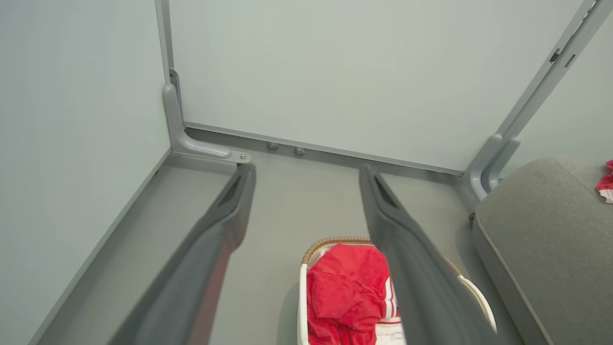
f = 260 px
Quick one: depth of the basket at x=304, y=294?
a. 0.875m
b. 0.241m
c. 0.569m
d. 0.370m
d
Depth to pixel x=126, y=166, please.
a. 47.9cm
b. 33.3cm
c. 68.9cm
a
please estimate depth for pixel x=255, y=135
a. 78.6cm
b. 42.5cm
a
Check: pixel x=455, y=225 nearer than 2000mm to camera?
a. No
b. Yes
b
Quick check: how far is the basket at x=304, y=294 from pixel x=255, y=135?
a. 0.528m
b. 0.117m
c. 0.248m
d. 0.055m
a
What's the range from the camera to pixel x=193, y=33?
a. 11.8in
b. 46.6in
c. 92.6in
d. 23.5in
d
